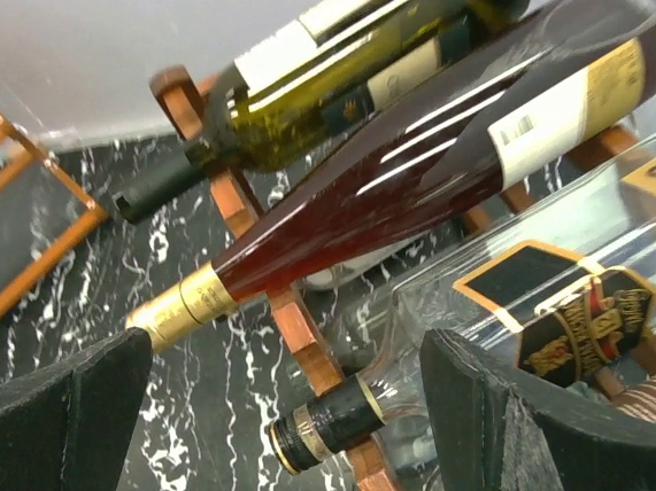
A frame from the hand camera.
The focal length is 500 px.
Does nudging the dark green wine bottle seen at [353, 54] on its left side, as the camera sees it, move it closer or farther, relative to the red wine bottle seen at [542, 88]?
closer
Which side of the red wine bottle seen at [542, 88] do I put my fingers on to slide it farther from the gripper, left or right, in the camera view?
left
